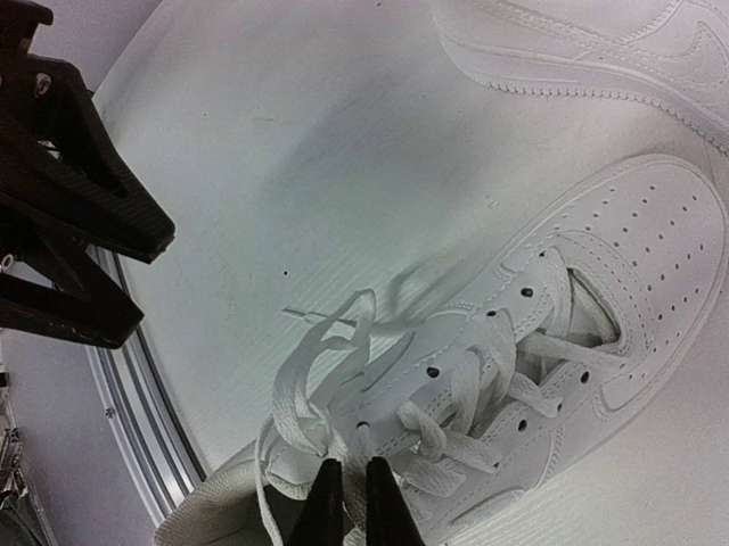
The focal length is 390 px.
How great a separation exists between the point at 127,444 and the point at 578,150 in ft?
1.364

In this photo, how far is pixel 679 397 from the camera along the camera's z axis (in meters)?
0.139

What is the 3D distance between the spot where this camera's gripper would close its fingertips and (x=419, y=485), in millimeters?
16

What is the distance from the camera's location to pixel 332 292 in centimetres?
23.2

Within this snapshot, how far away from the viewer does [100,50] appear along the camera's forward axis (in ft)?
1.381

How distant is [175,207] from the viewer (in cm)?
31.2

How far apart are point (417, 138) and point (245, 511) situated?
21.7cm

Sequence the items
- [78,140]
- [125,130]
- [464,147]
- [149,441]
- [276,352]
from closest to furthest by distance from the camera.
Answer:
[78,140], [464,147], [276,352], [149,441], [125,130]

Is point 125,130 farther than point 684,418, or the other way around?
point 125,130

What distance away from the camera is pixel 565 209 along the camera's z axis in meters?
0.130

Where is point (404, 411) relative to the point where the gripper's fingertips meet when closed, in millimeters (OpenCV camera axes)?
(11, -14, 8)

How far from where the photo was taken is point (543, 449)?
11.4 centimetres

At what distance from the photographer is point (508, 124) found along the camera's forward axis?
0.193 metres

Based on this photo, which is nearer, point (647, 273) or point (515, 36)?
point (647, 273)

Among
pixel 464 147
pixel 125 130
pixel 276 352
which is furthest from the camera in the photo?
pixel 125 130

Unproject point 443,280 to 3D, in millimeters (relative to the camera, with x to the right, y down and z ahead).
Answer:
(46, 3, 202)

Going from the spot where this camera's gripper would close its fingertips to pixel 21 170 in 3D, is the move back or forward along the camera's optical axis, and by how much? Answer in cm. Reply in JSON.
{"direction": "back", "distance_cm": 3.3}

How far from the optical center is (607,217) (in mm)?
116

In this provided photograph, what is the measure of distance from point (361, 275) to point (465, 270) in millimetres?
59

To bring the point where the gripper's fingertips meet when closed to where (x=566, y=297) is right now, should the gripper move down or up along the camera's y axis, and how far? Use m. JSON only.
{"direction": "up", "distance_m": 0.044}

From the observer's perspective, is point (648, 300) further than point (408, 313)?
No

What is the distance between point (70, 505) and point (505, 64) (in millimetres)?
677

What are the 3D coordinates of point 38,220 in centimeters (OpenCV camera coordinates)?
(-7.3, -1.2, 6.9)

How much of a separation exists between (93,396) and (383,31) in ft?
1.430

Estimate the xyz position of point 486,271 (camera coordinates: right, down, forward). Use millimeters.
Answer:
(49, -1, 142)

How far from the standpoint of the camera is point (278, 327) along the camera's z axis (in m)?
0.247

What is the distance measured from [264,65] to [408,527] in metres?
0.321
